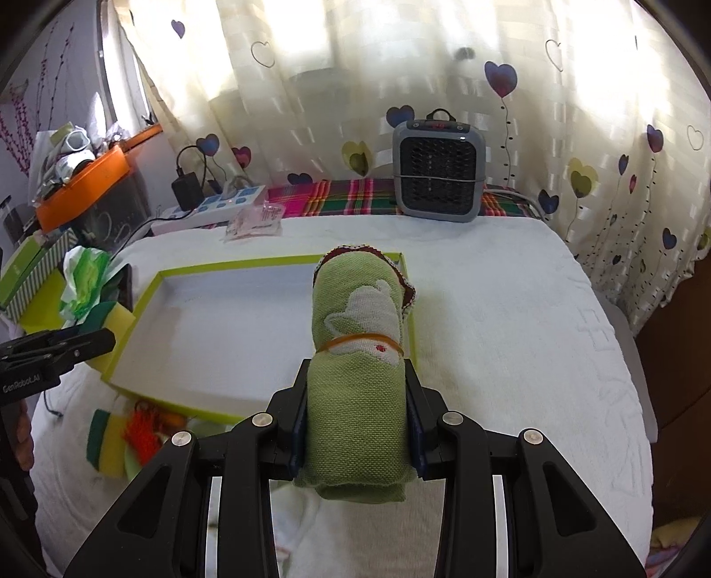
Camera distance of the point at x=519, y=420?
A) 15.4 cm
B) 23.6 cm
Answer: A
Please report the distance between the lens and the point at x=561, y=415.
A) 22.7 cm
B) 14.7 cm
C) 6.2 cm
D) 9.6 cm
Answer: B
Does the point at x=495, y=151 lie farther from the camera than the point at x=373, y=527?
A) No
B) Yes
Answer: B
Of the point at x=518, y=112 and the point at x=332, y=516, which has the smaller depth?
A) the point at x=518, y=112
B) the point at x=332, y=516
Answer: B
